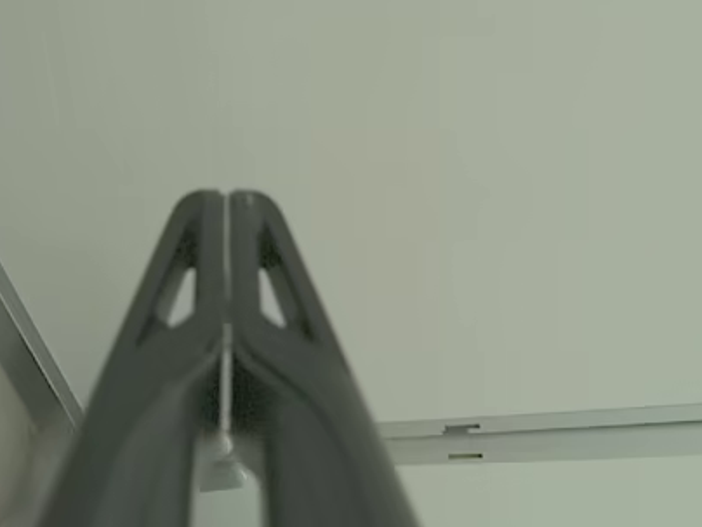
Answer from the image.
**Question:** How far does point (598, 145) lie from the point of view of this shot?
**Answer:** 691 millimetres

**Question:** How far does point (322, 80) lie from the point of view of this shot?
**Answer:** 649 millimetres

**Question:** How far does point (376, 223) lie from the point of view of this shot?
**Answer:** 746 millimetres

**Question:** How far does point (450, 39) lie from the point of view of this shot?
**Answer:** 625 millimetres

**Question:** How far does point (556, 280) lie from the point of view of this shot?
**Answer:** 789 millimetres

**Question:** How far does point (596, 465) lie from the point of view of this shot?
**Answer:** 965 millimetres

